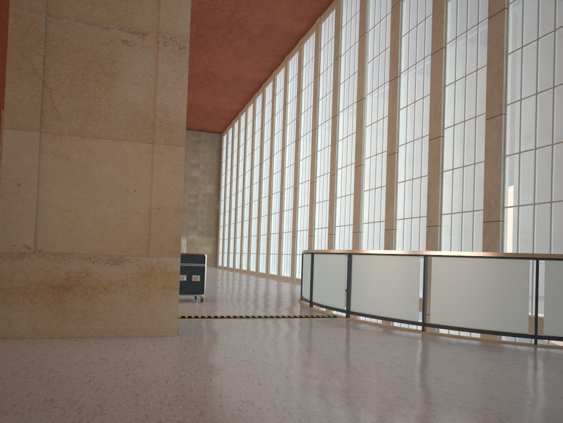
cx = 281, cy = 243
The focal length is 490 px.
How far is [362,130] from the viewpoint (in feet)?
83.6

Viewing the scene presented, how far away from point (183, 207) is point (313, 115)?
33618mm

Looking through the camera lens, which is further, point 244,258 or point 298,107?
point 244,258

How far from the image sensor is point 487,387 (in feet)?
19.9

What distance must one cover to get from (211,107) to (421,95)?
35602 mm

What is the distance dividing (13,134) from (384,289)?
8.20 metres

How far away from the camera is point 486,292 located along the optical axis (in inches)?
386

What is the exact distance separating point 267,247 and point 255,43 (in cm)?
1607

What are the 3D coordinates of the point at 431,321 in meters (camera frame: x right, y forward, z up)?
(3.24, 10.48, -1.69)

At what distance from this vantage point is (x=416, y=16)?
21283 millimetres

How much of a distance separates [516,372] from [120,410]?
545cm

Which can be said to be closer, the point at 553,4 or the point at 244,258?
the point at 553,4

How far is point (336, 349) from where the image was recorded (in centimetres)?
825

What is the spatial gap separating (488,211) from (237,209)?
3913cm

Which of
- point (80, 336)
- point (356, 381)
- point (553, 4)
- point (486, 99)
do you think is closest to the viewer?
point (356, 381)

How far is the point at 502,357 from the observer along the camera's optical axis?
8079 mm

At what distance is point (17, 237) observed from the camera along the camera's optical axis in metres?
8.23

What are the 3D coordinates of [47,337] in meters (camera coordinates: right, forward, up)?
(-4.01, 8.31, -1.61)

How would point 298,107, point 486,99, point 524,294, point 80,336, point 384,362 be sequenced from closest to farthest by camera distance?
1. point 384,362
2. point 80,336
3. point 524,294
4. point 486,99
5. point 298,107

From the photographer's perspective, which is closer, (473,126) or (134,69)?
(134,69)

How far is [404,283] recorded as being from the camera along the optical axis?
10998mm

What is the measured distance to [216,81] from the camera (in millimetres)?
44592

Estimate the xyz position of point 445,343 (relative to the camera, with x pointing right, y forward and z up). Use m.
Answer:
(3.11, 9.25, -1.90)
